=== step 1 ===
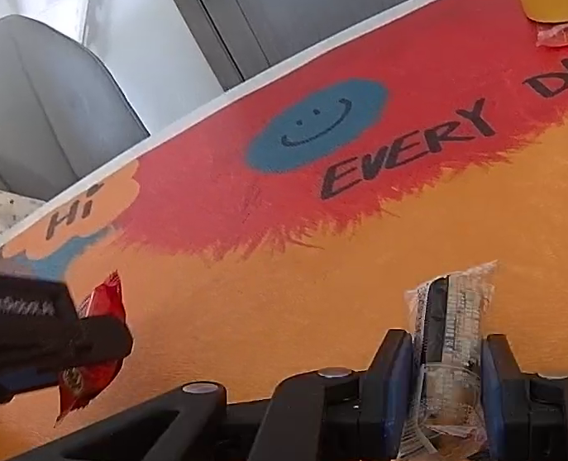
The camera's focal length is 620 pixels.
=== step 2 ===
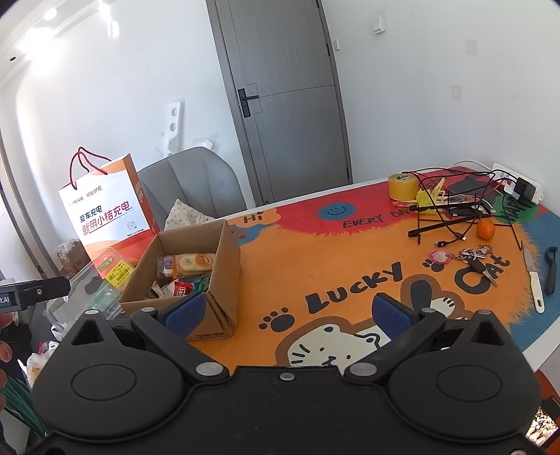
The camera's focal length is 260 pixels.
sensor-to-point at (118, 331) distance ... 0.074 m
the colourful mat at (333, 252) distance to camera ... 0.496 m
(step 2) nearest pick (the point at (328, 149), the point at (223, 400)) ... the point at (223, 400)
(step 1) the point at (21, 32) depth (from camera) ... 0.902 m
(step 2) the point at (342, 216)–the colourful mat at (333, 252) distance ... 0.141 m
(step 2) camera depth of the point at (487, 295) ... 0.309 m
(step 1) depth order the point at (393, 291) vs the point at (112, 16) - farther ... the point at (112, 16)
